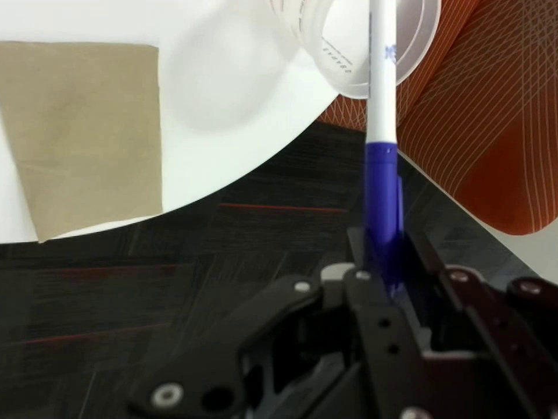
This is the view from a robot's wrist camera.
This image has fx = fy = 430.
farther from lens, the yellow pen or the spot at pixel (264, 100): not found
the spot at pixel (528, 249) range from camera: 0.964 metres
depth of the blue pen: 0.164 metres
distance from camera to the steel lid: not found
